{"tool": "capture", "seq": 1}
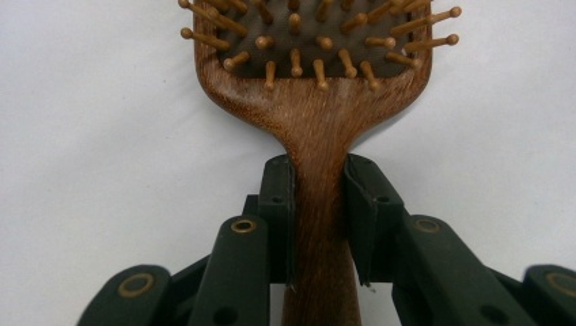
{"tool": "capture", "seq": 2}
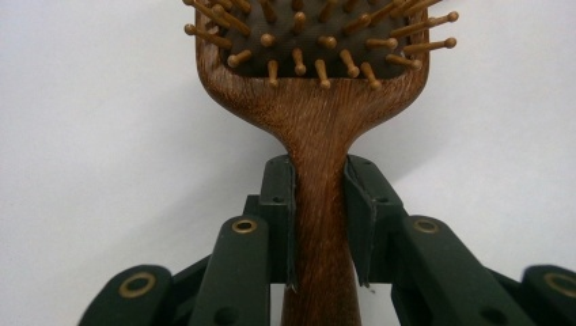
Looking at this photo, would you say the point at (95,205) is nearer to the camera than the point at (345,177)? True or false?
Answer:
False
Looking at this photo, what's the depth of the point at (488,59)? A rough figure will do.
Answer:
Maybe 17 cm.
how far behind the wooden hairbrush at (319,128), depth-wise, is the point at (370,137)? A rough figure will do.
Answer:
Just about 7 cm.
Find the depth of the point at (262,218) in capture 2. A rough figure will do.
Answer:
I'd say 7 cm.
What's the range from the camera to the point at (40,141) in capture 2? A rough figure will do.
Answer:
About 16 cm from the camera.
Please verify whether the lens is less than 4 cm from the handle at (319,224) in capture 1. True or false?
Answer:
False
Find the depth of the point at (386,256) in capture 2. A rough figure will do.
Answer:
Maybe 7 cm.
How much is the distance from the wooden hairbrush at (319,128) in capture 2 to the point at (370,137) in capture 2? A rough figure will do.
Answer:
That's roughly 8 cm.
